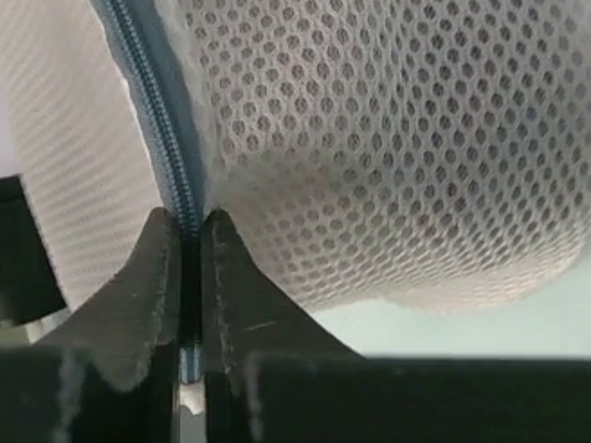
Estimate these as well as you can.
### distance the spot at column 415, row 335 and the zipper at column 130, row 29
8.7 in.

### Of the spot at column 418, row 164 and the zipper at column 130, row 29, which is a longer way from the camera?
The spot at column 418, row 164.

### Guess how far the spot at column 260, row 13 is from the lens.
5.5 in.

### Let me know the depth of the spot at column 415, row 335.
12.3 in.

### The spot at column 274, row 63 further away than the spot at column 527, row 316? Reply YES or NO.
NO.

